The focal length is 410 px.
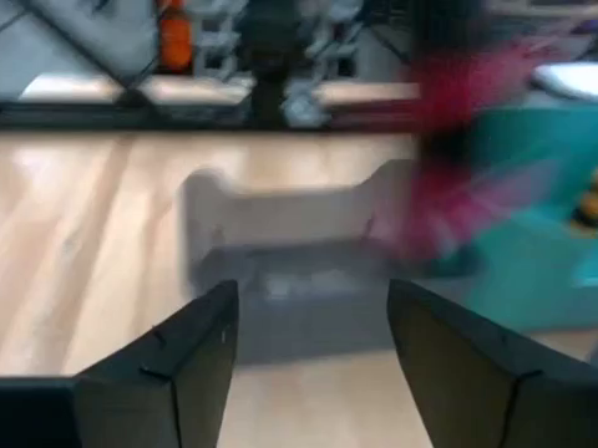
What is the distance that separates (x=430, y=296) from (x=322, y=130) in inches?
18.67

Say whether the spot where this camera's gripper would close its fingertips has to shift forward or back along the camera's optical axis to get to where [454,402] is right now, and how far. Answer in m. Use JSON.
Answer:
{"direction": "back", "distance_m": 0.034}

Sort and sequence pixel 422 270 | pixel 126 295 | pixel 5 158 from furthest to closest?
pixel 5 158 → pixel 422 270 → pixel 126 295

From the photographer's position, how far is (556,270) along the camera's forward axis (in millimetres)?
263

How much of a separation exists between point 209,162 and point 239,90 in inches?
7.30

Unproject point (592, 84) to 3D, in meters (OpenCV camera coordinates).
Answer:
(1.142, -0.548, 1.625)

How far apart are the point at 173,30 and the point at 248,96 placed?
2074 mm

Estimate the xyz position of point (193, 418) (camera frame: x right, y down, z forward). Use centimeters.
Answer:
(-1.8, 3.3, 6.6)

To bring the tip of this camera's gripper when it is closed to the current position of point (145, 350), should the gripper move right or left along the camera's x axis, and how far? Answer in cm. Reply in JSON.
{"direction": "left", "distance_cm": 2.9}

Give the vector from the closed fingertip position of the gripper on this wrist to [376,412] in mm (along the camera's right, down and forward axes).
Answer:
(47, 104, 154)

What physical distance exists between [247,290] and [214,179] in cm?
9.5

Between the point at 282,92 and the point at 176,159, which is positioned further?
the point at 282,92

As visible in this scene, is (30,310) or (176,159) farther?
(176,159)

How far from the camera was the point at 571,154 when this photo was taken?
1.444 ft

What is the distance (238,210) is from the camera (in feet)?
1.127

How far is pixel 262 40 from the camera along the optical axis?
463mm

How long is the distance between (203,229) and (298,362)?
5.46 inches

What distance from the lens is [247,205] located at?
34.3 centimetres

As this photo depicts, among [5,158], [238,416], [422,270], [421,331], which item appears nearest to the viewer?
[421,331]

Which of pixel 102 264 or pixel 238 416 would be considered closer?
pixel 238 416

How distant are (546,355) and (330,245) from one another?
1.042ft

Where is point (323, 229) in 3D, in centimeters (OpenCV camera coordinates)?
(2.2, 0.5, 38.0)

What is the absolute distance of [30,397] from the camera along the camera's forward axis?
3.3cm

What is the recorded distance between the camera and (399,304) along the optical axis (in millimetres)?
99

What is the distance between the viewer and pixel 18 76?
2.412 m

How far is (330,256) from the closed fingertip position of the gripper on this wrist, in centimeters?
26.6

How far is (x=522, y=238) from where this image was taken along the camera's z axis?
0.256 m
